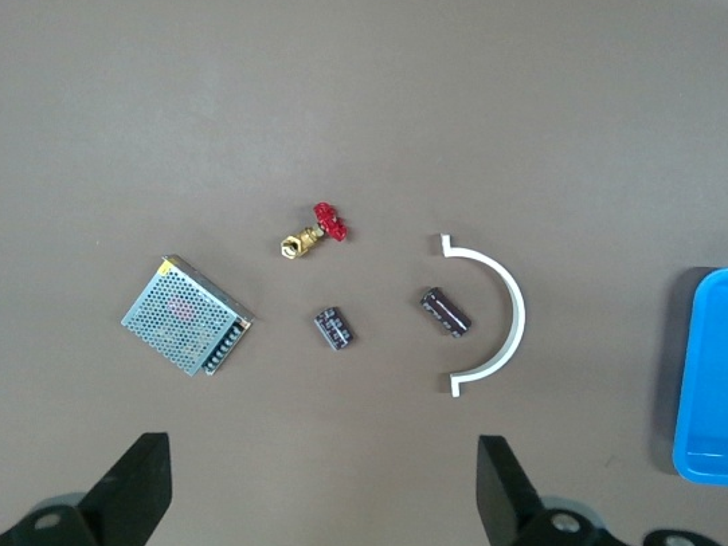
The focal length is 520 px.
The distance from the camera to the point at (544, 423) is 662 millimeters.
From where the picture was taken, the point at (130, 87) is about 624 millimeters away.
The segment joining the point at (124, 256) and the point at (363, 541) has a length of 484 millimeters.
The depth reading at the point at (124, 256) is 651 millimeters.
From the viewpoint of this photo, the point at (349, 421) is 670 millimeters away.
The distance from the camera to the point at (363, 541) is 690 millimeters.
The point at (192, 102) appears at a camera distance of 624 millimeters.
